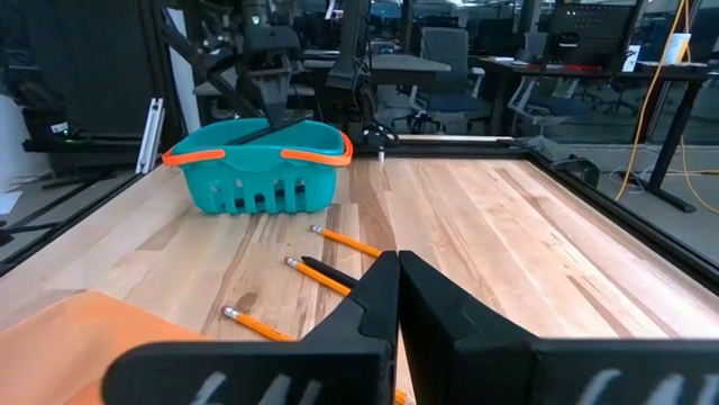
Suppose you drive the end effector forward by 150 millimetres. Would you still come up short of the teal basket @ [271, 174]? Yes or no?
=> Yes.
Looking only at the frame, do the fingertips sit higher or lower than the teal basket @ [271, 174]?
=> The fingertips are lower in the frame.
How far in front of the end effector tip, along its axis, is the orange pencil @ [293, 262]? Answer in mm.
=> 255 millimetres in the pointing direction.
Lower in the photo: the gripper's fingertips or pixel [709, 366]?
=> In the photo, pixel [709, 366] appears lower than the gripper's fingertips.
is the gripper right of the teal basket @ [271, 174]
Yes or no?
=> Yes.
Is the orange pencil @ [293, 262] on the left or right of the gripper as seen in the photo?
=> For the orange pencil @ [293, 262], it's left.
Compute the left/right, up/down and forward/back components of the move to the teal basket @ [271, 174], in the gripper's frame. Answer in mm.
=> Shift 129 millimetres left, 72 millimetres down and 347 millimetres forward.
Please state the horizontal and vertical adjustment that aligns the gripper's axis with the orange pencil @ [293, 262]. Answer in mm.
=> Go 89 millimetres left and 146 millimetres down.
